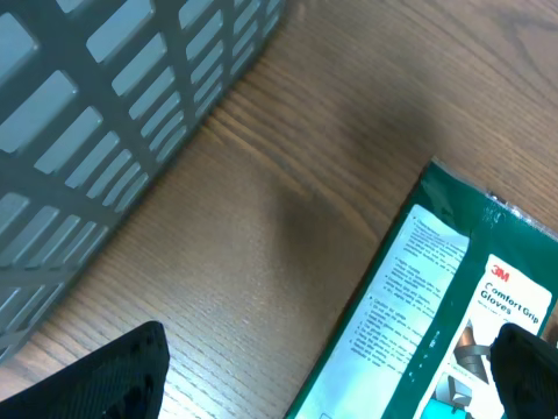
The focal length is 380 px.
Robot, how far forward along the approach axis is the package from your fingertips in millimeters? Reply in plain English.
162 mm more.
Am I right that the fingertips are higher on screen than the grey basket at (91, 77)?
No.
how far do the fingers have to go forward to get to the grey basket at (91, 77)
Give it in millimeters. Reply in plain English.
Around 52 mm forward.
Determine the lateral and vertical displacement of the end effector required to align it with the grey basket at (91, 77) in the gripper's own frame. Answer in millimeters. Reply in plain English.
Shift 73 mm left and 58 mm up.
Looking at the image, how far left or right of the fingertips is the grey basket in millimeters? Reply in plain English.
73 mm left, approximately.
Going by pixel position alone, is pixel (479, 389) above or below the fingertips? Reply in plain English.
Pixel (479, 389) appears below the fingertips in the shot.
